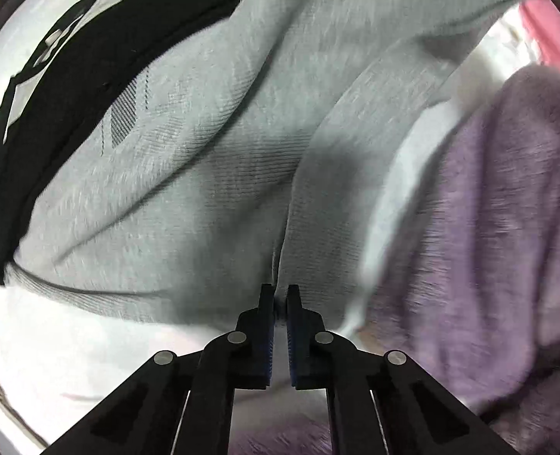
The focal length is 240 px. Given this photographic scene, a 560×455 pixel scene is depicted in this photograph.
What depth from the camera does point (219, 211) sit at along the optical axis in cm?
12.2

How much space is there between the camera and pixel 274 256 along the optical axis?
132 millimetres

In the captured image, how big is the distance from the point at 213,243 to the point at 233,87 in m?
0.08

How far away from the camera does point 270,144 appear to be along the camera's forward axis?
121mm

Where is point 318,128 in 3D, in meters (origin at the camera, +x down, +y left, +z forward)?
(-0.056, -0.022, 0.125)

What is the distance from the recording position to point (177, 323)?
0.416 ft

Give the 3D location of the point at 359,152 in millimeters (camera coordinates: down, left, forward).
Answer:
(-44, -47, 129)

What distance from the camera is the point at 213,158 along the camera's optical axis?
0.12 meters

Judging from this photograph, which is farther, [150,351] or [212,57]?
[150,351]

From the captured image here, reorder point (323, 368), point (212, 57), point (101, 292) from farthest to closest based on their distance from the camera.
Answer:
point (101, 292), point (212, 57), point (323, 368)

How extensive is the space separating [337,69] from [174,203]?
126 millimetres

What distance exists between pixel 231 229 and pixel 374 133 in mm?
101

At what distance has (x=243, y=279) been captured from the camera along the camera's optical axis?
131 millimetres

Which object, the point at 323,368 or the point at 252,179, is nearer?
the point at 323,368

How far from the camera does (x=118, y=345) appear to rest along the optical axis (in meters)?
0.12

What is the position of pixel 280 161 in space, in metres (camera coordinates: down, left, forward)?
(-0.036, 0.000, 0.124)

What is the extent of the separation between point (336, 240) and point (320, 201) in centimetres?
2.4

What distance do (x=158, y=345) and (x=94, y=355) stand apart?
0.218 feet

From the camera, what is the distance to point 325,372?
6.6cm

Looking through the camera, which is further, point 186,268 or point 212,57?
point 186,268

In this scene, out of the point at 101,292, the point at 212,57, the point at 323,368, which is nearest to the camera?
the point at 323,368

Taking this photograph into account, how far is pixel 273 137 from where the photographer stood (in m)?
0.12

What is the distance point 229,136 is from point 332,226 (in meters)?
0.07
